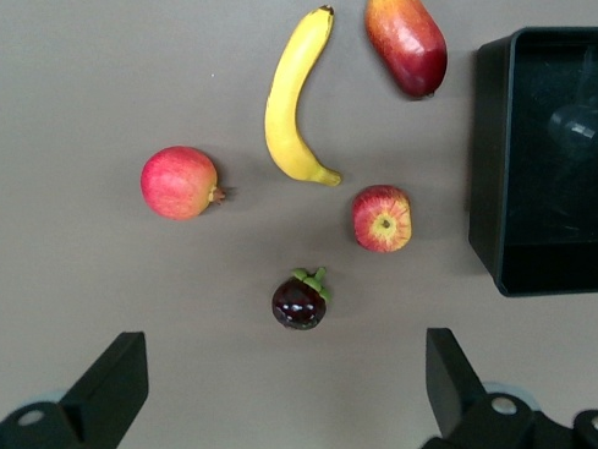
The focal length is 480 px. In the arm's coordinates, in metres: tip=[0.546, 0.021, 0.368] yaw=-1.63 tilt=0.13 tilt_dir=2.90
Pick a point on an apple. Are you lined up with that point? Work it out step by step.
Apple: at (382, 218)
Spot straight below the gripper: (317, 144)
Error right in the picture: about 0.066 m
Error up in the picture: about -0.067 m
Picture right, in the arm's axes = (cos(yaw), sin(yaw)) = (cos(-1.63), sin(-1.63)) = (-0.059, -0.998)
Picture up, in the arm's axes = (-sin(yaw), cos(yaw)) = (0.998, -0.059)
Move = error right * picture right + error up * picture up = 0.066 * (-0.059, -0.998) + (-0.067) * (0.998, -0.059) = (-0.071, -0.062) m
Goal = tip + move = (0.546, 0.021) + (-0.071, -0.062) = (0.475, -0.041) m
Length of the move = sqrt((-0.071)^2 + (-0.062)^2) = 0.094 m
Lined up (within 0.02 m)? 0.094 >= 0.02, so no
